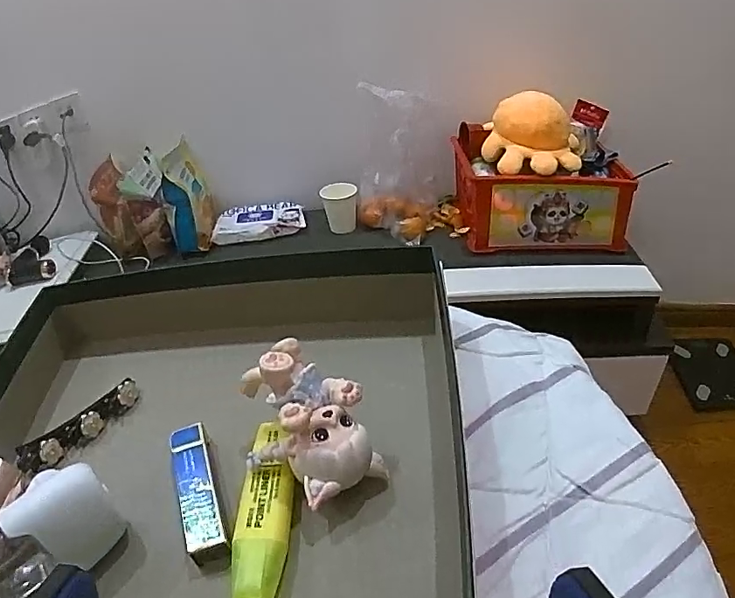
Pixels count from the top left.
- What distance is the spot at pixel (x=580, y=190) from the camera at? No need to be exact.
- 94 cm.
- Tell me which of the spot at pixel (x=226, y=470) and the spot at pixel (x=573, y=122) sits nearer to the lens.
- The spot at pixel (x=226, y=470).
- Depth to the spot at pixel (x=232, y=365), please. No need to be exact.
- 34 cm.
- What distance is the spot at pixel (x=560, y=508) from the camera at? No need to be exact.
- 24 cm.
